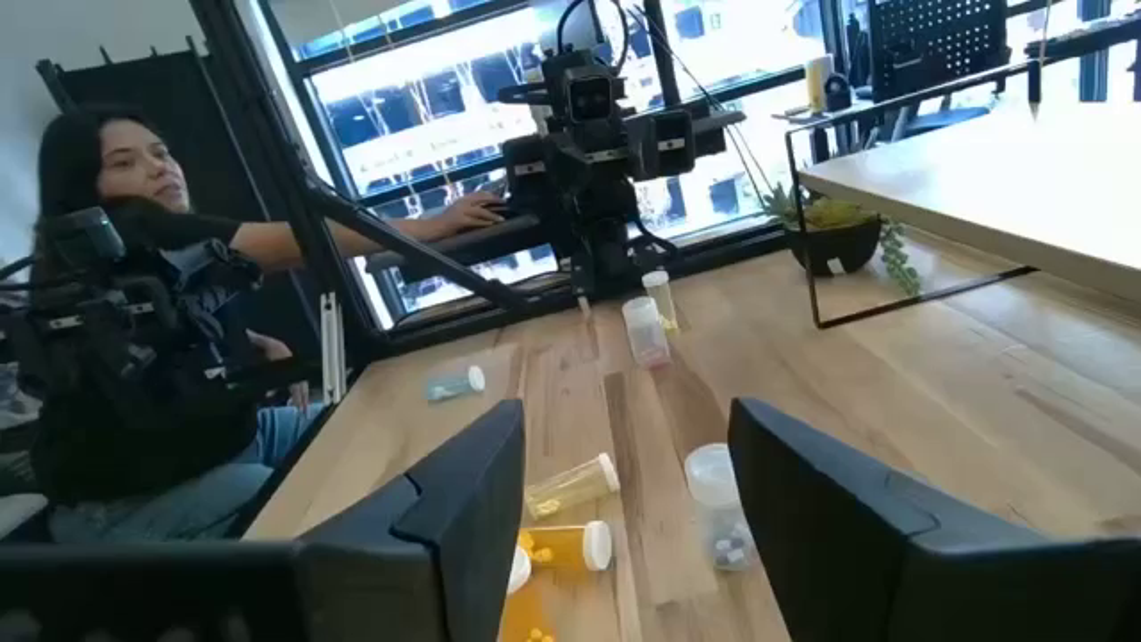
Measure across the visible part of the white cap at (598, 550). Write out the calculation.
Actual span ≈ 2.6 cm
Edges: (598, 521), (598, 569)
Span in pixels = 569 − 521 = 48 px
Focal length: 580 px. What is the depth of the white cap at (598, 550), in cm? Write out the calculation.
Distance = focal length × actual span ÷ span in pixels = 580 × 2.6 ÷ 48 = 31.4 cm
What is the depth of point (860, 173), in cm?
41.4
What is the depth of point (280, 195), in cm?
68.9
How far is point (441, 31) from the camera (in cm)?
292.8
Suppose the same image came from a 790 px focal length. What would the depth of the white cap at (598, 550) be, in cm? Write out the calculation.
Distance = focal length × actual span ÷ span in pixels = 790 × 2.6 ÷ 48 = 42.8 cm
